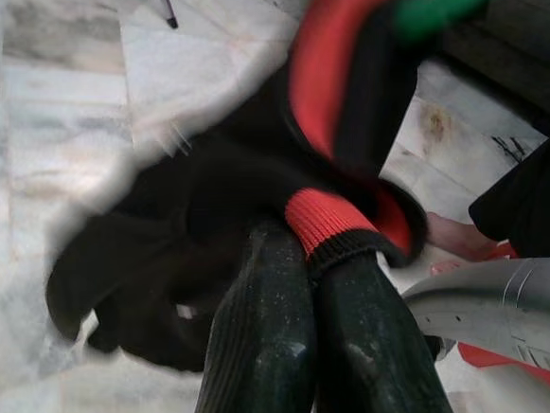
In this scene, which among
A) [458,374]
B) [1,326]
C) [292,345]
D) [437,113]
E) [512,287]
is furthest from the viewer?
[437,113]

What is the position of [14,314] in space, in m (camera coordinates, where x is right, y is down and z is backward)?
(-0.488, 0.203, -0.702)

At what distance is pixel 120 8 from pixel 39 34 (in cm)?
25.1

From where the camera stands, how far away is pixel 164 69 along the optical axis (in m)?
1.064

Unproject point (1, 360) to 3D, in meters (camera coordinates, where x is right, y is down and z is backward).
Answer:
(-0.484, 0.272, -0.665)

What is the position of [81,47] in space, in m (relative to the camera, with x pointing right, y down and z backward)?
(-0.536, -0.440, -1.032)

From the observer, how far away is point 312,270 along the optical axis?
67 millimetres

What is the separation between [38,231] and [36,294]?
0.135 meters

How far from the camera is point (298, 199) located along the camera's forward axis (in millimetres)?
80

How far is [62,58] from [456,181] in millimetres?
1159

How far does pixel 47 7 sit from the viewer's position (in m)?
1.077

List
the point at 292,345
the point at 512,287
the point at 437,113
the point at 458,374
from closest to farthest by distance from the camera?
the point at 292,345
the point at 512,287
the point at 458,374
the point at 437,113

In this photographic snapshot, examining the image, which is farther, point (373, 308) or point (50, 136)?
point (50, 136)

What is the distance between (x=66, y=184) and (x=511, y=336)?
86.6 centimetres

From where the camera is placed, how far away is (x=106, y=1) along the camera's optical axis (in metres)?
1.140

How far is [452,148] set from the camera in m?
1.178

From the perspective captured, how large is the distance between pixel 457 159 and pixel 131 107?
958 millimetres

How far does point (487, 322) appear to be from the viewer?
35.8 centimetres

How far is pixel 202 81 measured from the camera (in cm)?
107.6

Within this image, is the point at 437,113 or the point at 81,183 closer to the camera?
the point at 81,183

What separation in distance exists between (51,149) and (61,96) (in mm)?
164

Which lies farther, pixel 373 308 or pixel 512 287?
pixel 512 287

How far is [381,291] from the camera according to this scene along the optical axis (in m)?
0.062
